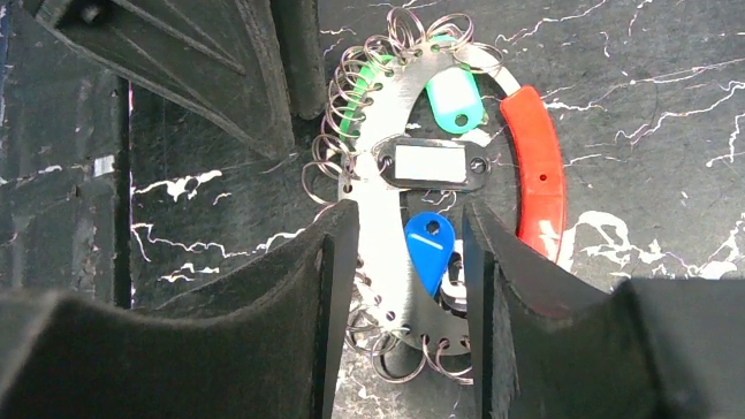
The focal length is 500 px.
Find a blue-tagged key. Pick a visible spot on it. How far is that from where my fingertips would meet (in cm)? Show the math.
Where the fingertips would meet: pixel (407, 210), depth ≈ 14.9 cm
Blue-tagged key: pixel (431, 235), depth ≈ 20.3 cm
Ahead = object depth − fingertip depth = 20.3 − 14.9 = 5.4 cm
Right of the fingertips ≈ 0.7 cm
Down from the fingertips ≈ 1.7 cm
Distance = √(ahead² + right² + down²) = √(5.4² + 0.7² + 1.7²) = 5.7 cm
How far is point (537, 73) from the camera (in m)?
0.230
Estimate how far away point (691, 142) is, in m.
0.214
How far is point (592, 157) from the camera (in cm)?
21.6
